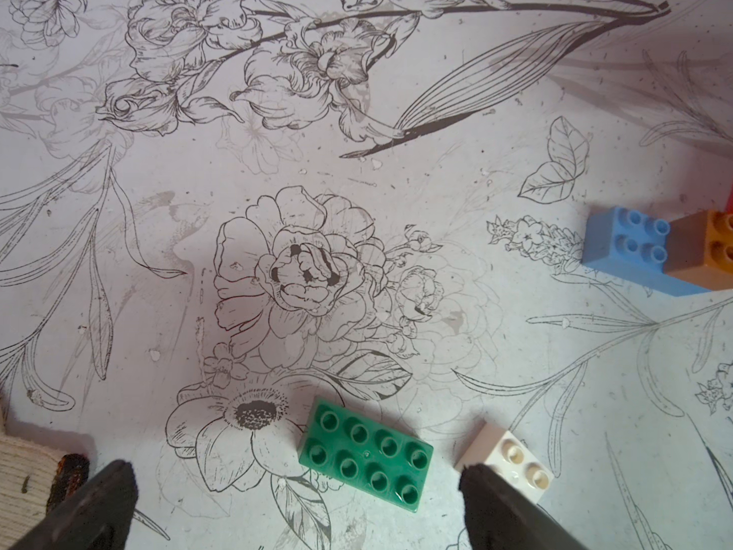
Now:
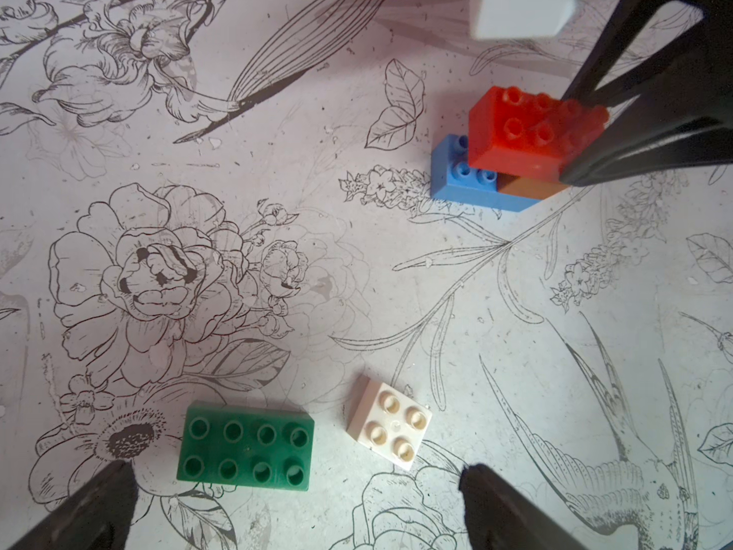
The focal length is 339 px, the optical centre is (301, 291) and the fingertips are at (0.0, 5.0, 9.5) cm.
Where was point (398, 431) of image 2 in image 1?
[515, 483]
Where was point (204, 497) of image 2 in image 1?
[309, 487]
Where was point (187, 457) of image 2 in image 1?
[313, 444]
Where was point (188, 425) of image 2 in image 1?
[319, 416]
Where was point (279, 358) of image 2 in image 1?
[401, 377]
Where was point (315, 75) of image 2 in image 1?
[480, 118]
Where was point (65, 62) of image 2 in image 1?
[261, 71]
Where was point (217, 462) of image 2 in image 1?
[340, 457]
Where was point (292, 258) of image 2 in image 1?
[429, 286]
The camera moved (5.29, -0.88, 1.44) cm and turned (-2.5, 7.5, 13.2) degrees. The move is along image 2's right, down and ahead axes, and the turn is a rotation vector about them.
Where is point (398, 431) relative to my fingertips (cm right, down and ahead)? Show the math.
Same point in image 1: (515, 483)
Lens distortion: small
With the camera's turn undone = (515, 483) rotated by (2.5, -7.5, -13.2) degrees = (486, 407)
Disparity in x = 486 − 398 = 88 px
Pixels from centre = 486 − 301 = 185 px
Depth = (focal length × move right − pixels from centre × move ahead) ÷ disparity = (339 × 5.29 − 185 × 1.44) ÷ 88 = (1793.31 − 266.4) ÷ 88 = 1526.91 ÷ 88 = 17.4 cm
Right of the camera ≈ 4.9 cm
Down from the camera ≈ 6.7 cm
Offset = (right, down, depth) − fingertips = (4.9, 6.7, 17.4) − (0.0, 5.0, 9.5) = (4.9, 1.7, 7.9) cm
Between the fingers? no
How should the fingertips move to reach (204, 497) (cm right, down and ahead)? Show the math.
Same point in image 1: (309, 487)
Lens distortion: small
With the camera's turn undone = (309, 487) rotated by (2.5, -7.5, -13.2) degrees = (307, 466)
Disparity in x = 307 − 204 = 103 px
Pixels from centre = 307 − 301 = 6 px
Depth = (focal length × move right − pixels from centre × move ahead) ÷ disparity = (339 × 5.29 − 6 × 1.44) ÷ 103 = (1793.31 − 8.64) ÷ 103 = 1784.67 ÷ 103 = 17.3 cm
Right of the camera ≈ -5.0 cm
Down from the camera ≈ 9.9 cm
Offset = (right, down, depth) − fingertips = (-5.0, 9.9, 17.3) − (0.0, 5.0, 9.5) = (-5.0, 4.9, 7.8) cm
Between the fingers? no
